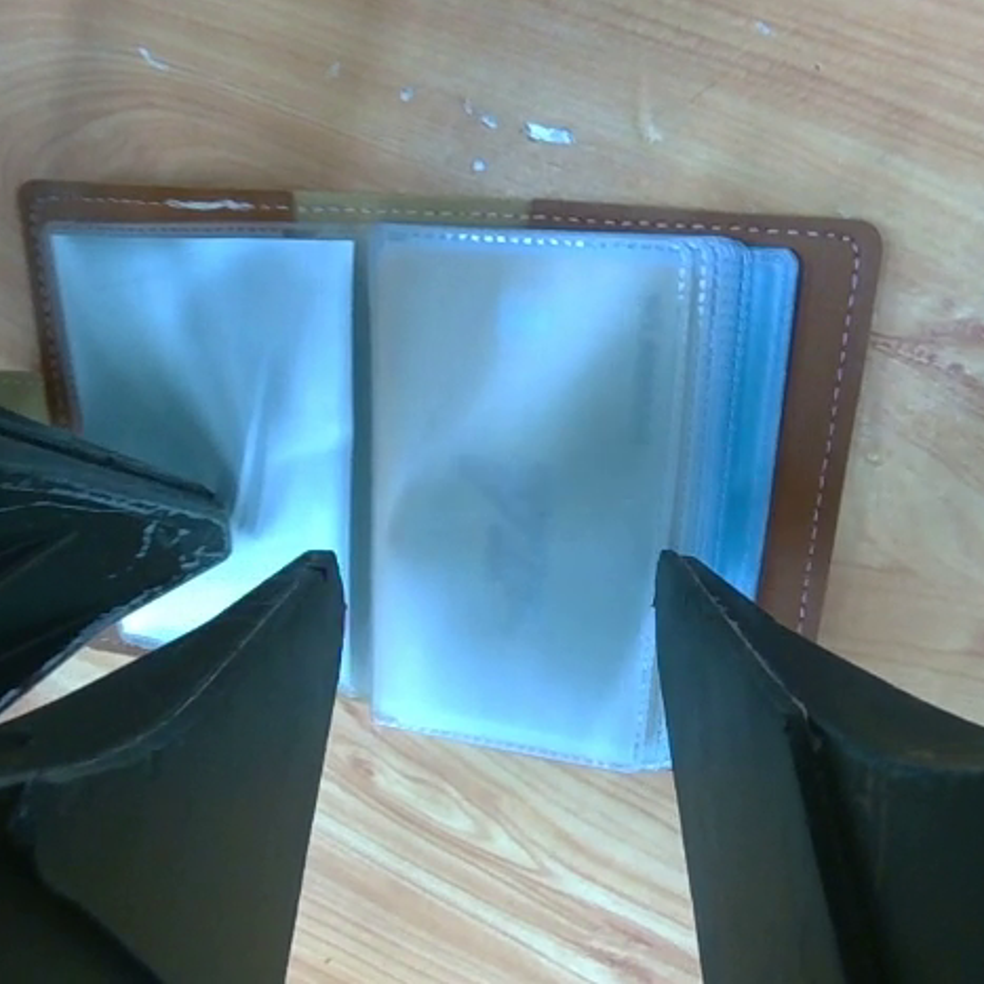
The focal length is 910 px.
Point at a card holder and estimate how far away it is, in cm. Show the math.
Location: (540, 690)
Endpoints: (428, 730), (450, 206)
Size in the image = √((450 − 428)² + (730 − 206)²) = 524 px
Real size ≈ 9.9 cm
Distance from the camera = focal length × real size / size in the image = 910 × 9.9 / 524 = 17.2 cm
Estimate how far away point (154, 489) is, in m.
0.165
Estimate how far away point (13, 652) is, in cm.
15.3
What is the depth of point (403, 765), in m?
0.196
